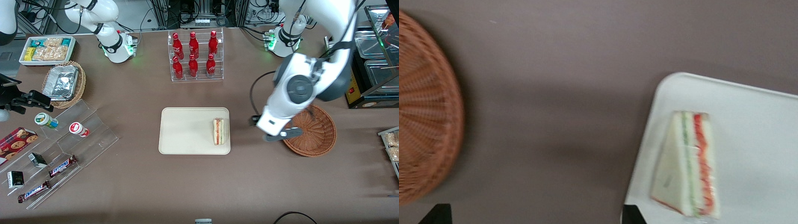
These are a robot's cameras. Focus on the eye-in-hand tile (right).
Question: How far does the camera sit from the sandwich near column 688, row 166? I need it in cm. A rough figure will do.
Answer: 37 centimeters, roughly.

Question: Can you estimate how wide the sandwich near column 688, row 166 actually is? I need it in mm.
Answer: Best guess: 81 millimeters.

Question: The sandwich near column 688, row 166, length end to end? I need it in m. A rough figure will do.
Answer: Maybe 0.14 meters.

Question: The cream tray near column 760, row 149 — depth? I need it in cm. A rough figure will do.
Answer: Around 42 centimeters.

